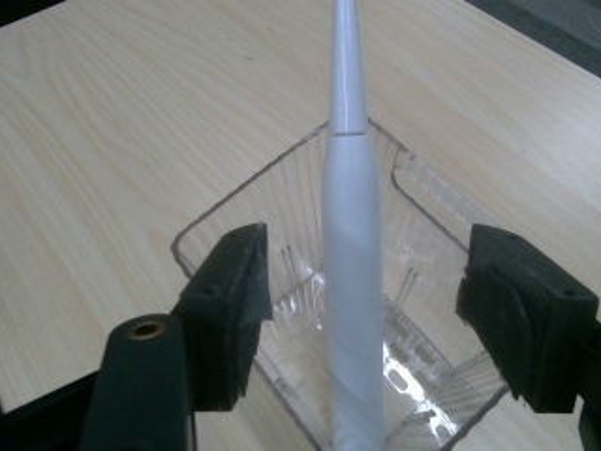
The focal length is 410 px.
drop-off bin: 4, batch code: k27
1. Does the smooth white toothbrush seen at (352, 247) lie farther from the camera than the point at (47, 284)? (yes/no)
No
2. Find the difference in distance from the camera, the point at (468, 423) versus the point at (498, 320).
2.8 centimetres
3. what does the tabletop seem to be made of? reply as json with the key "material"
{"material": "wood or wood-look laminate"}
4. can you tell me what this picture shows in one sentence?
a long, smooth white object with a narrow tip stands between two dark gripper fingers, above a clear basket on a light wood-grain table.
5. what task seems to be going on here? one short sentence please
the gripper seems to be picking up or putting down a long white object at a clear basket.
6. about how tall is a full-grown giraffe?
around 4.5 to 5.5 metres
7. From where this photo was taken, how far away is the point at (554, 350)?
6.8 centimetres
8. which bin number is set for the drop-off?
bin 4
